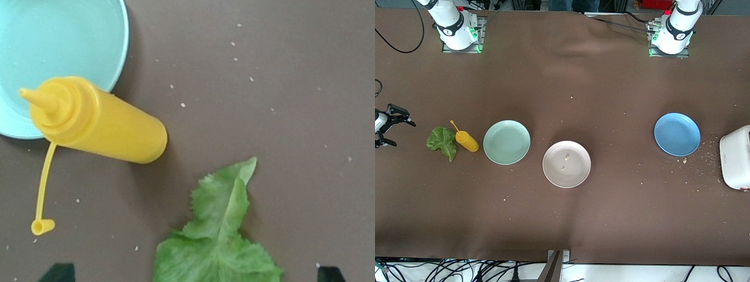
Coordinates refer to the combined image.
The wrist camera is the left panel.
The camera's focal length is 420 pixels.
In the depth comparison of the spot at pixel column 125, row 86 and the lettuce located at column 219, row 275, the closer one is the lettuce located at column 219, row 275.
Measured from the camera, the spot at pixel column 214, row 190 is 38.1 cm away.
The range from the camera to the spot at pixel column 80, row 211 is 42.7 cm.
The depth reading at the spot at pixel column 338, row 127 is 36.2 cm.
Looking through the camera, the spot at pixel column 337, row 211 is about 35.4 cm away.
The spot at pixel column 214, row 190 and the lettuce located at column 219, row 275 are 7.4 cm apart.
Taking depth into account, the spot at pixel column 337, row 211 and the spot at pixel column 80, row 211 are 24.7 cm apart.
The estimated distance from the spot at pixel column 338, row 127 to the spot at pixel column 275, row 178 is 7.3 cm.
